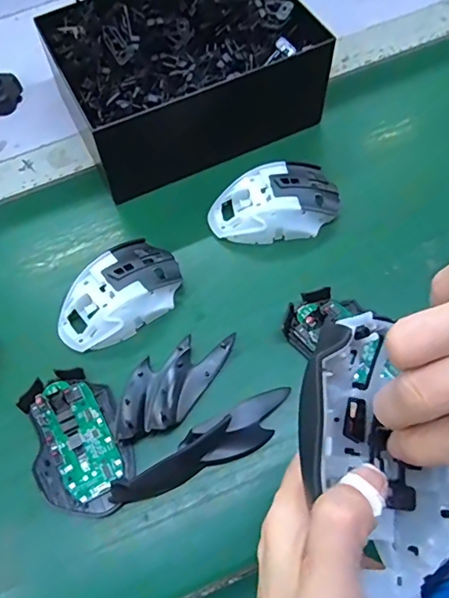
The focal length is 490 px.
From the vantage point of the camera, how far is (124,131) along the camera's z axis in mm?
436

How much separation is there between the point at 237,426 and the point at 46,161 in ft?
1.14

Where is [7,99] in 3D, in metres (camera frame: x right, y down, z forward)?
(-0.239, -0.217, 0.545)

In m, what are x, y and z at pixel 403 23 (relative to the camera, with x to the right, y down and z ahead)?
(0.200, -0.308, 0.603)

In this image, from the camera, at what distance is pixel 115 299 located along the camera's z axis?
1.290ft

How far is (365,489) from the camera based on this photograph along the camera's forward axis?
0.17m

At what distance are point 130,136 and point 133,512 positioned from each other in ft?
1.04

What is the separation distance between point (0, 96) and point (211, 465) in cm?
46.2

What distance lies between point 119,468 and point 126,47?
0.40 metres

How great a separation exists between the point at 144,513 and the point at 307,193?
0.30 m

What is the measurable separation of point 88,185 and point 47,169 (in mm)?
49

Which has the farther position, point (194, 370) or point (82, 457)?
point (194, 370)

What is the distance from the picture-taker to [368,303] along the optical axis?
1.392ft

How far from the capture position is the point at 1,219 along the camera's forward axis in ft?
1.58

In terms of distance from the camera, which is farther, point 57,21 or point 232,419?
point 57,21

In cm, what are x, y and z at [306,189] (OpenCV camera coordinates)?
(7.0, -9.4, 44.4)

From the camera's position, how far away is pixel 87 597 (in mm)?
315

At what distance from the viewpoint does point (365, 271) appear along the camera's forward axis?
44.3 cm

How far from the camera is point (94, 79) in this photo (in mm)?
479

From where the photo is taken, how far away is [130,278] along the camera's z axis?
400 millimetres

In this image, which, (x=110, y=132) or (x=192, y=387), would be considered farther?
(x=110, y=132)

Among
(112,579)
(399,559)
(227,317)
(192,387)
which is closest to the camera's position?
(399,559)

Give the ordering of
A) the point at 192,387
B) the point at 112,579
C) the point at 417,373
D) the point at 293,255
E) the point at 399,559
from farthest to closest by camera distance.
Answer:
1. the point at 293,255
2. the point at 192,387
3. the point at 112,579
4. the point at 399,559
5. the point at 417,373
